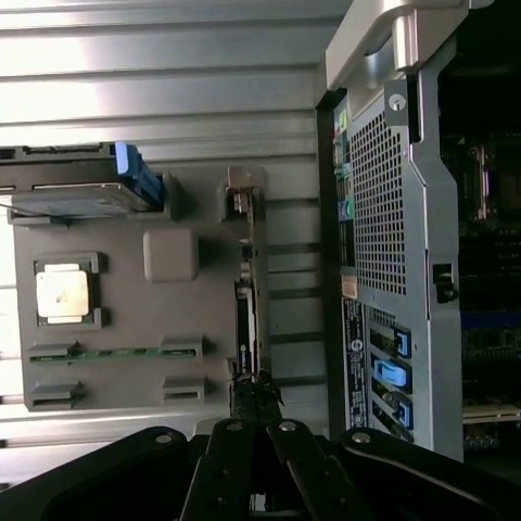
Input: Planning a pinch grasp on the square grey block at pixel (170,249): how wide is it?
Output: About 2.9 cm
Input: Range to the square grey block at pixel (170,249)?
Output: About 23.2 cm
